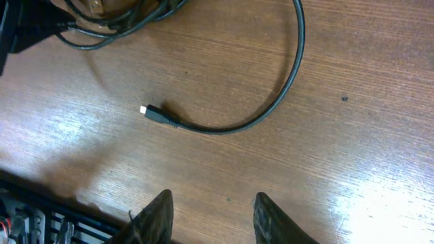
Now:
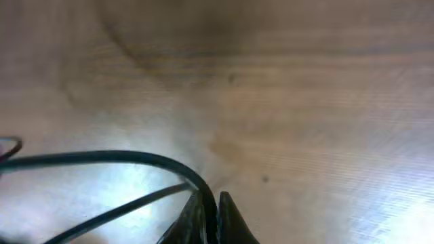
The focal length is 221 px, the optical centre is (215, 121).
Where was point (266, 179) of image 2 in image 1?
[343, 102]
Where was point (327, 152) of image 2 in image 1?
[417, 79]
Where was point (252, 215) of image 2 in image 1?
[316, 139]
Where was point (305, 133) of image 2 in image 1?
[400, 58]
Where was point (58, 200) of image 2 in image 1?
[54, 114]
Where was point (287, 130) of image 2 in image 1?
[381, 54]
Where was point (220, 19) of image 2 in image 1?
out of view
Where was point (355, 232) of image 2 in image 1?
[419, 159]
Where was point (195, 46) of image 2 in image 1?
out of view
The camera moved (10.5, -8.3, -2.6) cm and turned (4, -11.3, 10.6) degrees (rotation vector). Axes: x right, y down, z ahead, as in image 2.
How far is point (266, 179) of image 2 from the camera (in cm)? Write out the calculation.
In image 1: (343, 102)
Lens distortion: small
Without the rotation = (343, 102) rotated by (-4, 11.3, -10.6) degrees = (403, 85)
Parallax in x = 403 - 266 = 137 px
Pixels from centre = 403 - 215 = 188 px
Depth = (focal length * move right - pixels from centre * move ahead) / parallax = (221 * 10.5 - 188 * (-2.6)) / 137 = (2320.5 - (-488.8)) / 137 = 2809.3 / 137 = 20.5 cm
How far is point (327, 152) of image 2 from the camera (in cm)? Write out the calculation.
In image 1: (417, 79)
Lens distortion: small
Without the rotation = (417, 79) rotated by (-4, 11.3, -10.6) degrees = (497, 38)
Parallax in x = 497 - 327 = 170 px
Pixels from centre = 497 - 215 = 282 px
Depth = (focal length * move right - pixels from centre * move ahead) / parallax = (221 * 10.5 - 282 * (-2.6)) / 170 = (2320.5 - (-733.2)) / 170 = 3053.7 / 170 = 18.0 cm
